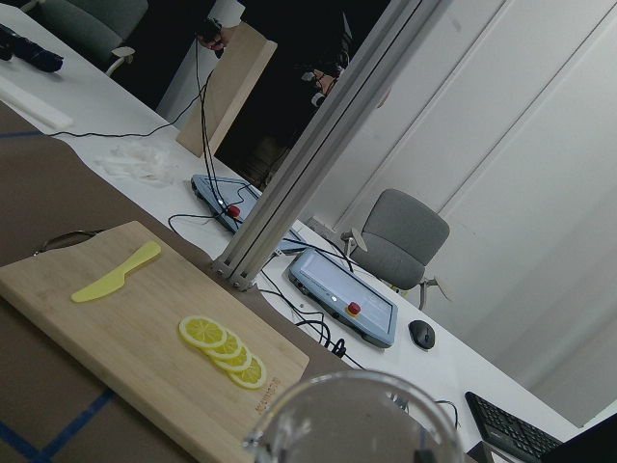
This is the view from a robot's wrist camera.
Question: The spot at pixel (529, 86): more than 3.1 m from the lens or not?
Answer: Nope

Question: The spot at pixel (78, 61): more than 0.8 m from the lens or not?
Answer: Yep

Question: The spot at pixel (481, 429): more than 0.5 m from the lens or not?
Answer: Yep

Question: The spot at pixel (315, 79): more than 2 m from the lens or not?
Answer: Nope

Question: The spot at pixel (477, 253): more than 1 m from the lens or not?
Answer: Yep

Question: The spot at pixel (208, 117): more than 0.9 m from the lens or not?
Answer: Yep

